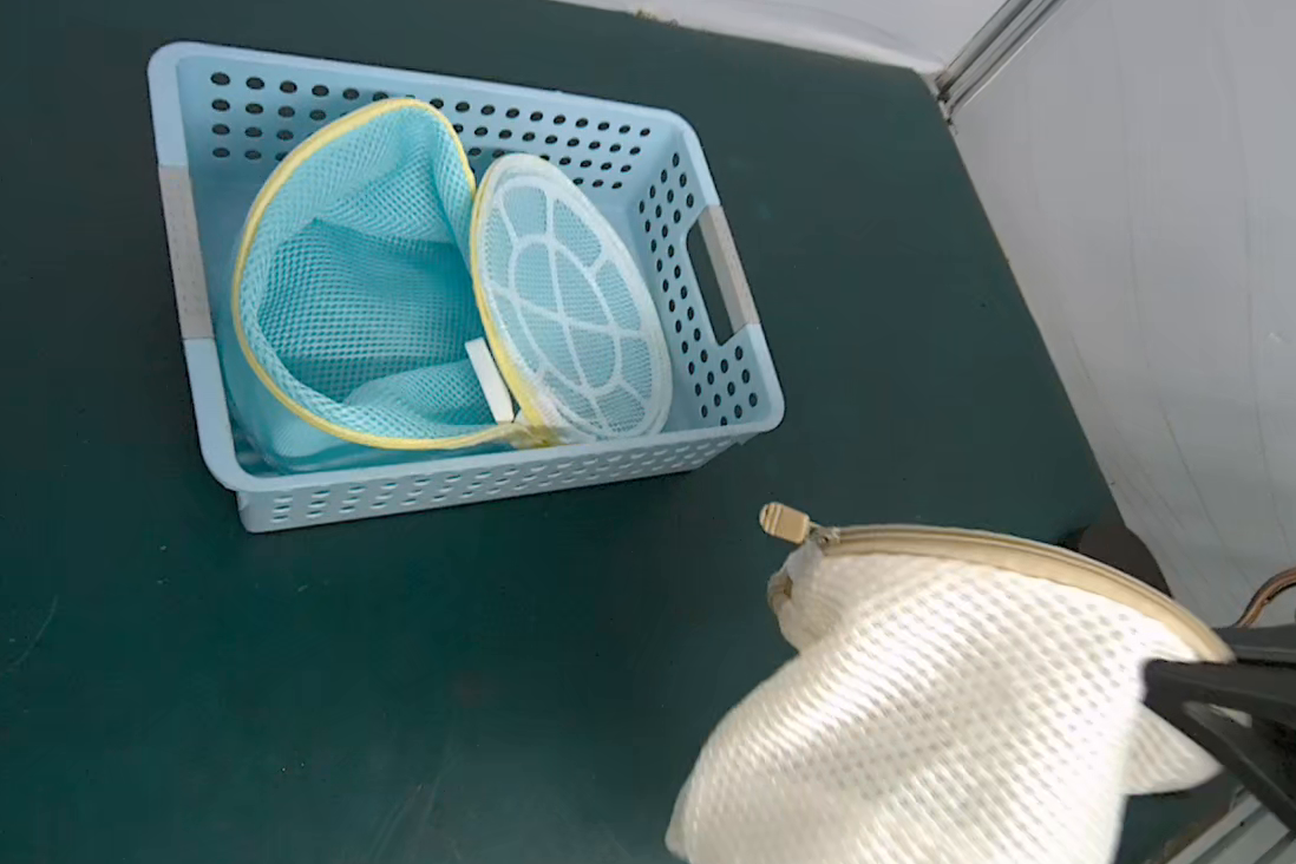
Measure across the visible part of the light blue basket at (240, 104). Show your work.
True size ≈ 29.9 cm
Edges: (175, 294), (722, 214)
Size in pixels = √((722 − 175)² + (294 − 214)²) = 553 px
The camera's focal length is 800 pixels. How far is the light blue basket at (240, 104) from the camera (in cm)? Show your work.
Distance from the camera = focal length × true size ÷ size in pixels = 800 × 29.9 ÷ 553 = 43.3 cm
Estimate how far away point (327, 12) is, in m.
0.510
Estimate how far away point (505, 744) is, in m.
0.408
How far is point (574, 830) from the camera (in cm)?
40.9
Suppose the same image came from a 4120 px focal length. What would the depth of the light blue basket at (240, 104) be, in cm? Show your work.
Distance from the camera = focal length × true size ÷ size in pixels = 4120 × 29.9 ÷ 553 = 222.8 cm
